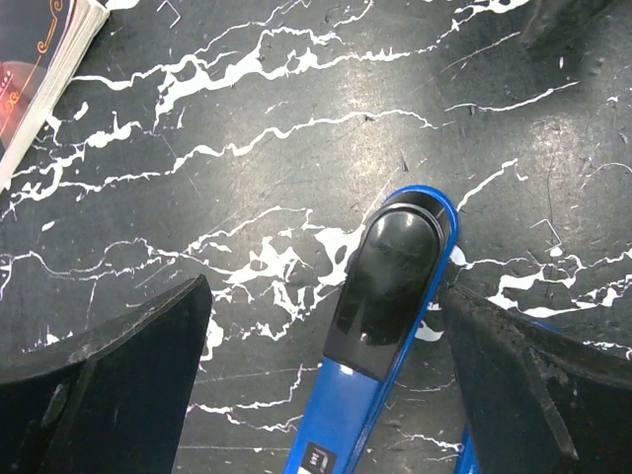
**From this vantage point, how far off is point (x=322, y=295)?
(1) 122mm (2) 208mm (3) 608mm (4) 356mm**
(2) 208mm

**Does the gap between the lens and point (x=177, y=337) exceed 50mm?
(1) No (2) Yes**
(2) Yes

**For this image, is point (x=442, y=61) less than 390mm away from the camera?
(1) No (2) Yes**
(2) Yes

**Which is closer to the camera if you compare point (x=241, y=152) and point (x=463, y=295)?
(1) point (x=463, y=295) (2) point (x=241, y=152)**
(1) point (x=463, y=295)

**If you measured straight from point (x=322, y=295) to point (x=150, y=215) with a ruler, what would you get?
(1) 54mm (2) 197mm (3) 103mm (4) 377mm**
(3) 103mm

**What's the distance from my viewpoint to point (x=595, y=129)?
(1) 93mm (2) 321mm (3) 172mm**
(3) 172mm

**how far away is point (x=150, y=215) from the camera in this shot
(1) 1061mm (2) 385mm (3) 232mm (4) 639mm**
(3) 232mm

